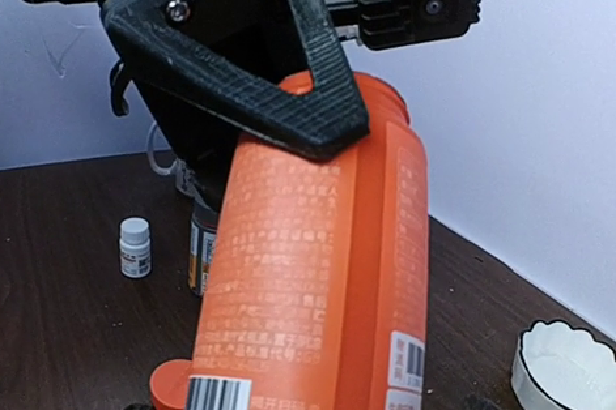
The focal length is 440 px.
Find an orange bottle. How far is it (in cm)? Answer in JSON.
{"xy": [304, 397], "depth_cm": 7.3}
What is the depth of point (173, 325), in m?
0.40
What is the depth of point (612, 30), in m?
0.46
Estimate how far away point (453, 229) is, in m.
0.71
